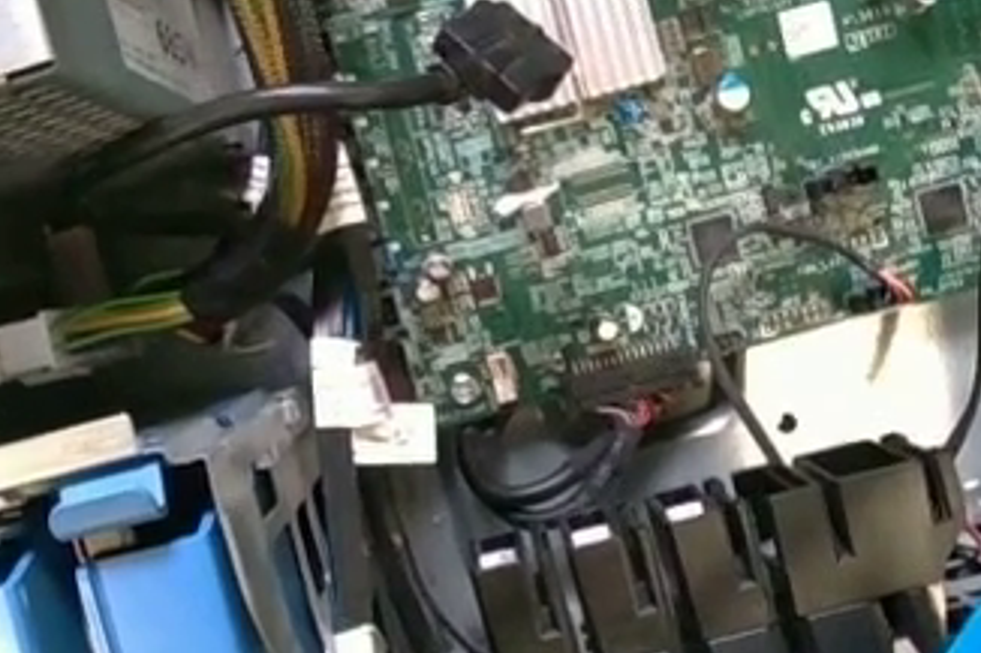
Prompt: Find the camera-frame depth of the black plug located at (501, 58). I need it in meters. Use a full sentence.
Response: The black plug located at (501, 58) has a depth from the camera of 0.238 m.

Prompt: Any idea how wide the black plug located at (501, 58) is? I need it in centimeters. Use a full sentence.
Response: The physical width of the black plug located at (501, 58) comes out to 2.4 cm.

